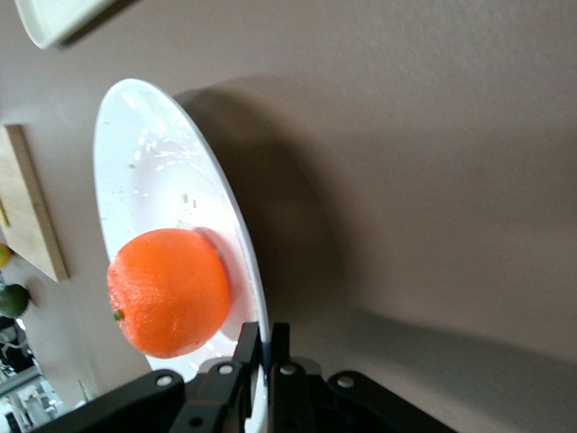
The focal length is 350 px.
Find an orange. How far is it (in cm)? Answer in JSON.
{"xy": [169, 293], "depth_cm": 17.8}
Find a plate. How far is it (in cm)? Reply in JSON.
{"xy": [159, 176], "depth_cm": 22.5}
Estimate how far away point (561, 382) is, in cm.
11.9
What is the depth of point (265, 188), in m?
0.186
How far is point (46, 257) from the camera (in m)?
0.541
